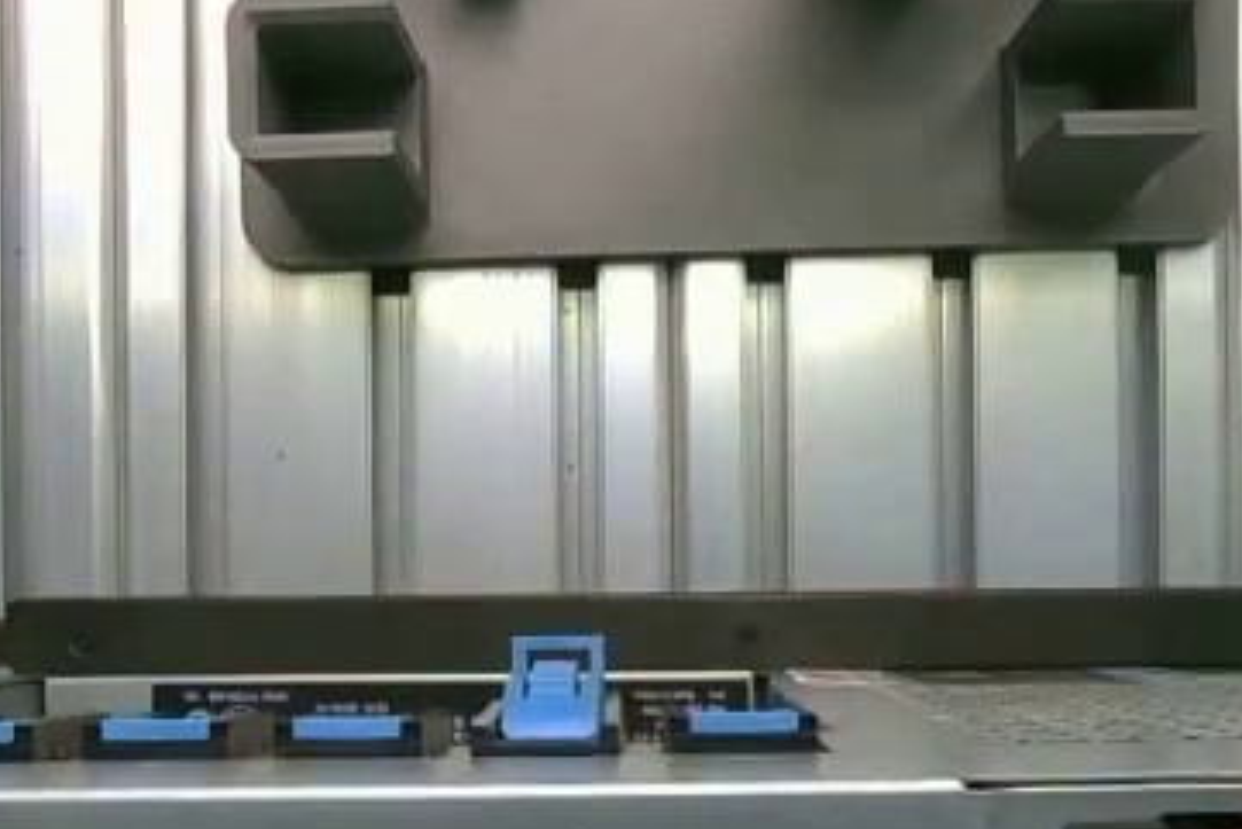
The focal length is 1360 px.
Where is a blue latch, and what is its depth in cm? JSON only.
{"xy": [559, 675], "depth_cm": 15.4}
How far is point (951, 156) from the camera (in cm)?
28.4
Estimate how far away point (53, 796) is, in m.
0.118
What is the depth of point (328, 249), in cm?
28.6
